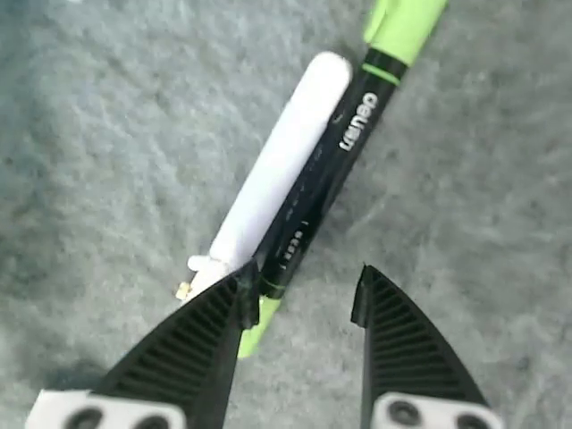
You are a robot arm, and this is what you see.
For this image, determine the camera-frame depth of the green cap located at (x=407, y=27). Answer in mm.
About 102 millimetres from the camera.
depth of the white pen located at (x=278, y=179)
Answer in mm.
The depth is 112 millimetres.
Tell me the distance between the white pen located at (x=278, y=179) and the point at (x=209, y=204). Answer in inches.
Approximately 0.9 inches.
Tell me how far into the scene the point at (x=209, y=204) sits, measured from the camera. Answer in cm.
Roughly 12.1 centimetres.
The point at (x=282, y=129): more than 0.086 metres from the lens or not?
Yes.
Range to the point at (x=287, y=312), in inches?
5.3 inches.
